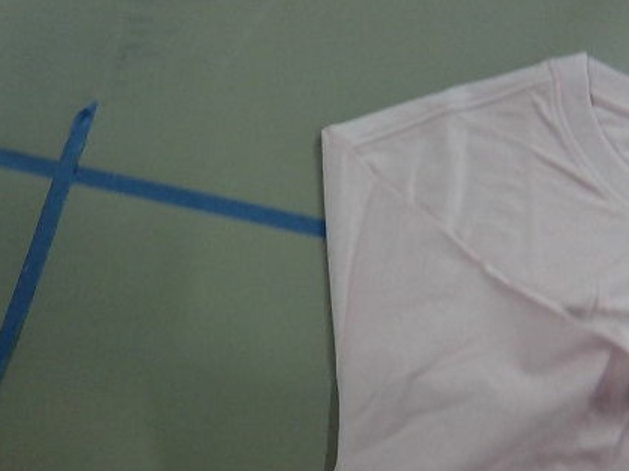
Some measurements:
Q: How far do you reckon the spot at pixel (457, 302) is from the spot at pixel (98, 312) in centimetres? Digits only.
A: 17.8
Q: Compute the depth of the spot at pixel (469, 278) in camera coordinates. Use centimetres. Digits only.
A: 35.7
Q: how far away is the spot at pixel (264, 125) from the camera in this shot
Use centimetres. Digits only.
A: 38.1
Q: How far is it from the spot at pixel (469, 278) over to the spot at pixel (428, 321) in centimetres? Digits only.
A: 3.2
